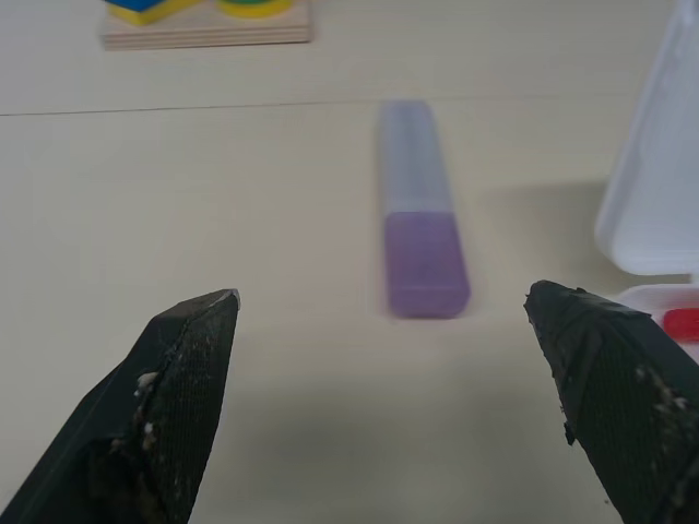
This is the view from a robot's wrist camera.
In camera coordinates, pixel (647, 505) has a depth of 0.063 metres.
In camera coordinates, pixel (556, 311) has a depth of 0.088 metres.
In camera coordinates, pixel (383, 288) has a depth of 0.160 metres.
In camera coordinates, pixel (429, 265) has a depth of 0.150 metres.
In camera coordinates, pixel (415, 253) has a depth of 0.153 metres.
